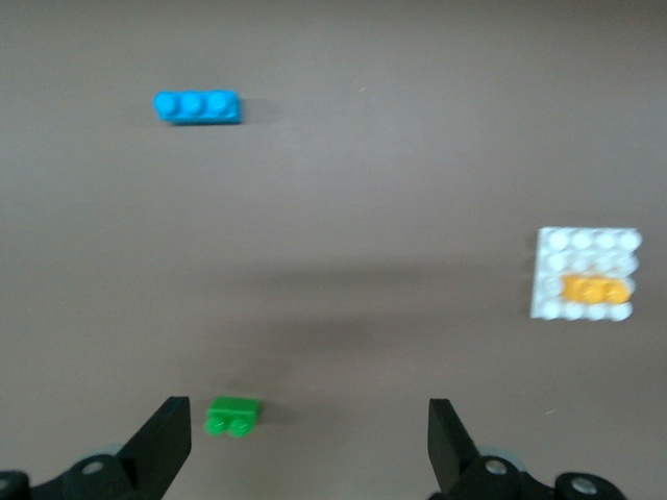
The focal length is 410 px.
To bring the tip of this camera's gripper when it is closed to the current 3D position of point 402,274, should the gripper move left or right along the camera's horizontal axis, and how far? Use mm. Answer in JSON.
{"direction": "right", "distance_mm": 102}

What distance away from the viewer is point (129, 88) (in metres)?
0.528

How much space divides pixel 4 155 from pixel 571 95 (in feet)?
2.497

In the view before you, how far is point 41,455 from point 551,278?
0.798 metres

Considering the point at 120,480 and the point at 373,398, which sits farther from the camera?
the point at 373,398

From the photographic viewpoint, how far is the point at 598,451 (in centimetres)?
60.1

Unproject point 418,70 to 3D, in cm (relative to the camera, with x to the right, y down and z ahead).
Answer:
(10.6, -23.9, 52.0)

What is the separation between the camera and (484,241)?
555mm

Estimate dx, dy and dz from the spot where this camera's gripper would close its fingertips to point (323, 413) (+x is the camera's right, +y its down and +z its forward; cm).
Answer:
(-0.9, 17.2, 43.2)

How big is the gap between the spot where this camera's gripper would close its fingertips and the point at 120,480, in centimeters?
7.9

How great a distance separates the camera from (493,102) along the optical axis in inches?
20.69

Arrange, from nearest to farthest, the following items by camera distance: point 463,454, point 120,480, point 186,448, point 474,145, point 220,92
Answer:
1. point 120,480
2. point 463,454
3. point 186,448
4. point 220,92
5. point 474,145

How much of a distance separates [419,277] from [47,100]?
1.816 ft

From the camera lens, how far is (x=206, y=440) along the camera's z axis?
1.987 feet

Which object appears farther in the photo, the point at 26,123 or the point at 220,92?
the point at 26,123

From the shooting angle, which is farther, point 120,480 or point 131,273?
point 131,273

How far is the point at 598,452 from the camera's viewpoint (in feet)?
1.973

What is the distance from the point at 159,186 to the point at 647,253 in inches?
26.74

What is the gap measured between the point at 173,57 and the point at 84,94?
12.9cm

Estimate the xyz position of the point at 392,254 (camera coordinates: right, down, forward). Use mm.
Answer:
(77, 0, 559)

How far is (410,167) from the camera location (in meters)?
0.540

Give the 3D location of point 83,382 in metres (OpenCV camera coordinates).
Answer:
(-0.375, 0.190, 0.593)

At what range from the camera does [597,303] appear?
54.1cm

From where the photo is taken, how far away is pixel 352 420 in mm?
598

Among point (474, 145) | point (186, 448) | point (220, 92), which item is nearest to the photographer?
point (186, 448)

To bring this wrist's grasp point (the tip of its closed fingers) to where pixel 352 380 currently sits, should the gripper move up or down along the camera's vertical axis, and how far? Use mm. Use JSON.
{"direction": "down", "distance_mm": 122}

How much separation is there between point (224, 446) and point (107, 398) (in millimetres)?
188
